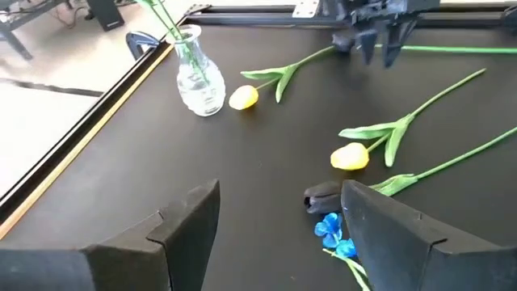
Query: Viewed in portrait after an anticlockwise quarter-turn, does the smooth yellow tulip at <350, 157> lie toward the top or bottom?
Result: Top
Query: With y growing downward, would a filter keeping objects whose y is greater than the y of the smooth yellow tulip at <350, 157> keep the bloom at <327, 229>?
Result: Yes
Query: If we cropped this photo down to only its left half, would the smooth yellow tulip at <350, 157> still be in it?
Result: No
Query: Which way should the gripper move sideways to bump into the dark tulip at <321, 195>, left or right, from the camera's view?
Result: Right
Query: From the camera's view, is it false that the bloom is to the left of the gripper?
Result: Yes
